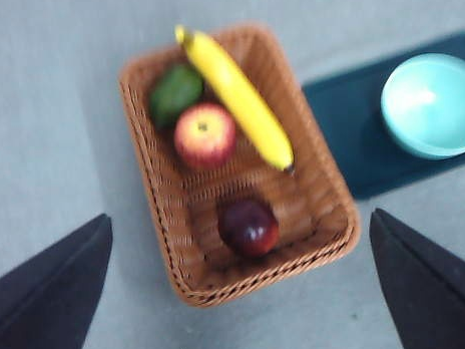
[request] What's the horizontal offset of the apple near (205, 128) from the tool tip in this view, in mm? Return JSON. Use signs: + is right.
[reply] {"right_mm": -41}
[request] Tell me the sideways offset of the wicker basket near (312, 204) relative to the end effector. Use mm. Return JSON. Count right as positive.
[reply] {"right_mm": 75}
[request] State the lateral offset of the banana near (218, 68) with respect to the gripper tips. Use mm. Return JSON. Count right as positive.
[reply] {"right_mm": -29}
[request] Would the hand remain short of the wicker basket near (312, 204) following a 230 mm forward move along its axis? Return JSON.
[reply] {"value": true}
